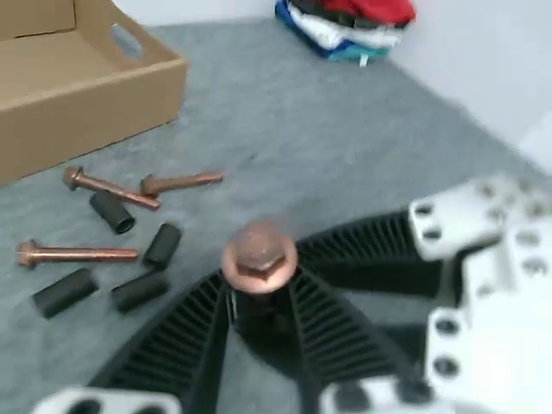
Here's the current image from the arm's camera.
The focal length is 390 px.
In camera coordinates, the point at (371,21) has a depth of 61 cm.
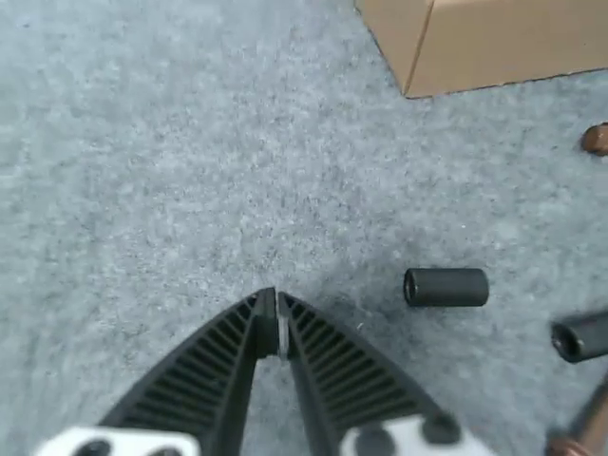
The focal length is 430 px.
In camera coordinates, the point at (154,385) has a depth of 9 cm.
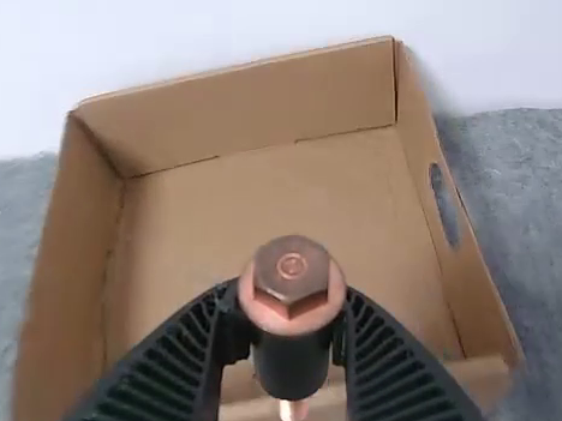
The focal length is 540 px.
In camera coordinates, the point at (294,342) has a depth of 12 cm.
